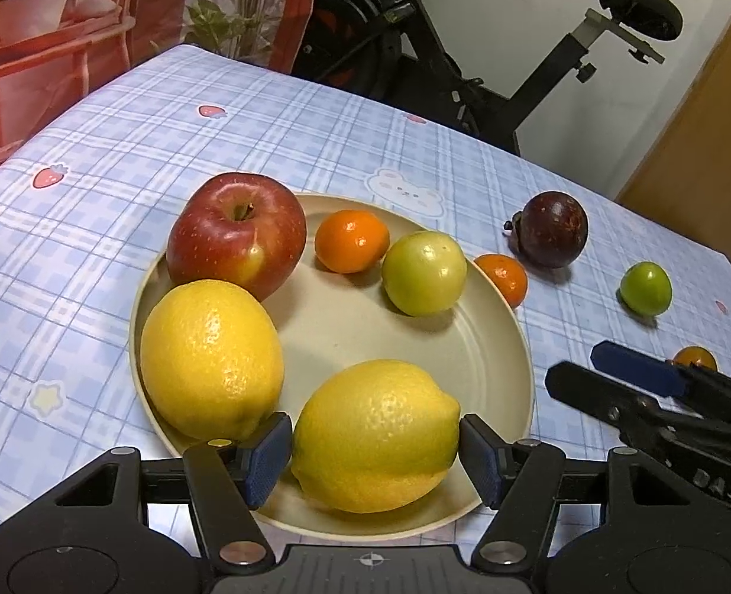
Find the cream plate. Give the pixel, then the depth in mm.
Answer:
(492, 367), 232 mm

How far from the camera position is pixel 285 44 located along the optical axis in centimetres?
100.2

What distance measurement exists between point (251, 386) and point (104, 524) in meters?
0.09

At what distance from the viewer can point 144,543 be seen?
0.06 m

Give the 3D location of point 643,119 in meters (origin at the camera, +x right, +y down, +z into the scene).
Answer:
(0.802, -0.528, 1.026)

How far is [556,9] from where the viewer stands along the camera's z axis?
0.98 metres

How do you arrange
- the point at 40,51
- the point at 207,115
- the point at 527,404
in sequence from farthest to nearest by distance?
1. the point at 40,51
2. the point at 207,115
3. the point at 527,404

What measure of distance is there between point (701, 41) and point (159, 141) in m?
1.34

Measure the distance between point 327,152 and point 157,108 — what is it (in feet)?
0.54

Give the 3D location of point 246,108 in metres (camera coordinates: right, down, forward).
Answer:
(-0.111, -0.176, 0.376)

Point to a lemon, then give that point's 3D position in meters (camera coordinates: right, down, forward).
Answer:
[374, 436], at (0.003, 0.042, 0.130)

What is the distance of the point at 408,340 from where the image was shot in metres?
0.24

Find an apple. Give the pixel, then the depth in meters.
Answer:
(236, 233), 0.178 meters

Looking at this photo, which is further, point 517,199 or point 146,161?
point 517,199

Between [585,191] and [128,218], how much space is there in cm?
49.6

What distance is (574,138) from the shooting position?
116.6 cm

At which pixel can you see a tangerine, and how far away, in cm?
[352, 240], 23.5 cm

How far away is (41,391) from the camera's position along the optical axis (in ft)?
0.52

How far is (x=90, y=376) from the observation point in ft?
0.56

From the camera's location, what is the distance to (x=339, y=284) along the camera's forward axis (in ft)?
0.81

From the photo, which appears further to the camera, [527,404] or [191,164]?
[191,164]

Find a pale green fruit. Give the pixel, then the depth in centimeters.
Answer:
(424, 272), 22.4 centimeters
